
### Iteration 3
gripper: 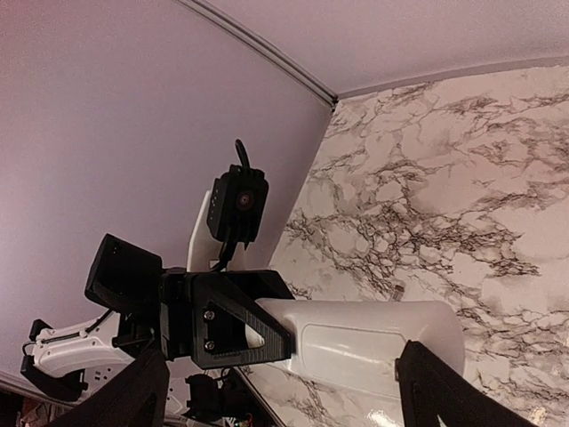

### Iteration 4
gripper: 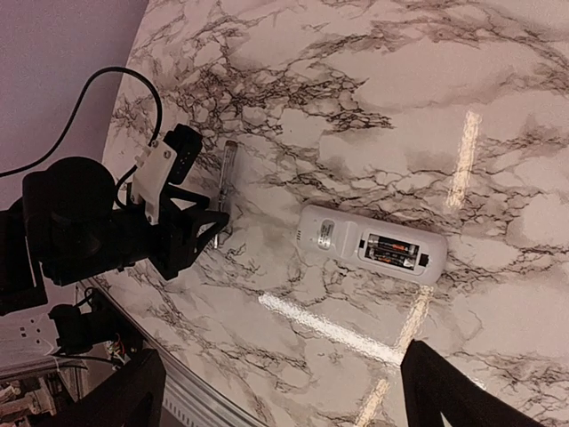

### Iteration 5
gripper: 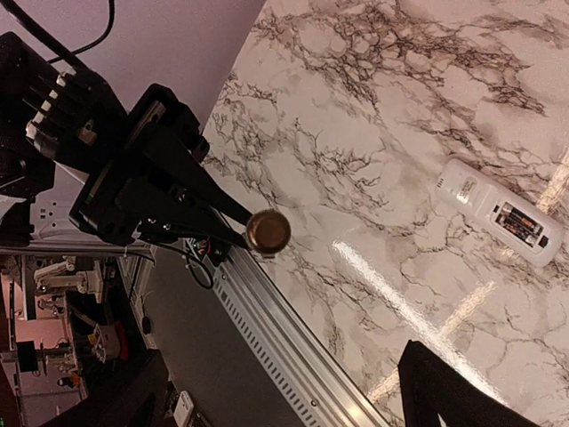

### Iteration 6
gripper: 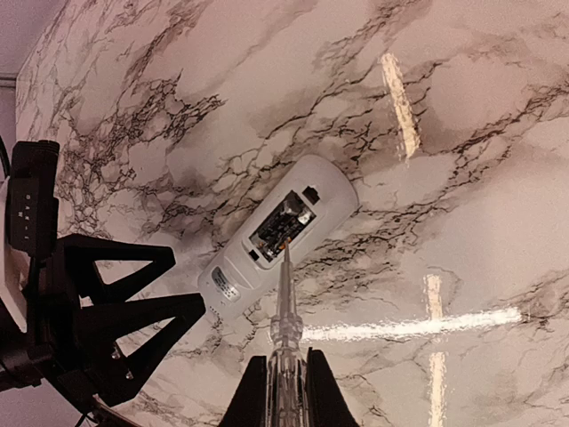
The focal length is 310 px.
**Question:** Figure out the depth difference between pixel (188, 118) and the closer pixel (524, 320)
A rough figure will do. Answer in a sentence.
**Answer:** The extra depth of pixel (188, 118) over pixel (524, 320) is 95 millimeters.

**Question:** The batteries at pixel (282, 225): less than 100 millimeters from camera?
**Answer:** nope

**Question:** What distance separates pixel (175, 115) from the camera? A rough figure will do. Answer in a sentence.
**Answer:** Relative to the camera, pixel (175, 115) sits at a depth of 241 millimeters.

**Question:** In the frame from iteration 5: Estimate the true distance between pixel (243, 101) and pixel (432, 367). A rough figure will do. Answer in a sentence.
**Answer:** Pixel (432, 367) lies at a distance from pixel (243, 101) of about 552 millimeters.

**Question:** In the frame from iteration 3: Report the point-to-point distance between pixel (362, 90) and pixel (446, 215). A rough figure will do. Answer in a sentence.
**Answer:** The vector from pixel (362, 90) to pixel (446, 215) has a length of 416 millimeters.

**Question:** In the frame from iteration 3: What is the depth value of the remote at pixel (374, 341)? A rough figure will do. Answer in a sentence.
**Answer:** The depth of the remote at pixel (374, 341) is 109 millimeters.

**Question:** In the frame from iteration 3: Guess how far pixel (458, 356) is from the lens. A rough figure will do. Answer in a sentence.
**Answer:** The range from the camera to pixel (458, 356) is 92 millimeters.

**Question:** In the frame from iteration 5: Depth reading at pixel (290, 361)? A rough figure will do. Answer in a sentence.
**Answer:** From the lens, pixel (290, 361) is about 425 millimeters away.

